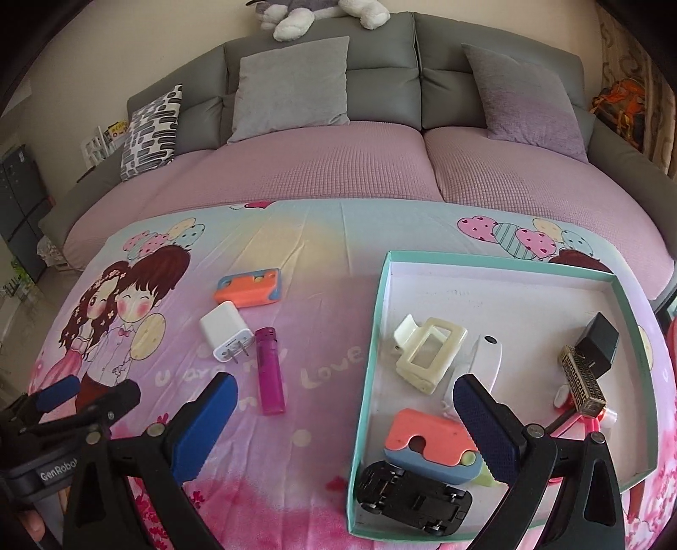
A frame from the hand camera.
The range from the camera to pixel <281, 88> is 23.3 inches.
Ranking the orange-blue toy at <427, 444> and the magenta lighter at <269, 370> by depth, the farther comes out as the magenta lighter.
Of the cream hair clip at <430, 353> and the orange-and-blue toy at <249, 289>, nearest the camera position is the cream hair clip.
The real-world distance between the orange-blue toy at <427, 444> and the cream hair clip at <430, 353> is approximately 2.5 inches.
The distance between the lens and the white charger at <226, 331> is 8.5 inches.
As far as I can tell, pixel <290, 79> is 22.9 inches from the camera.
The camera sees the teal-rimmed tray at <525, 324> at a depth of 7.8 inches.
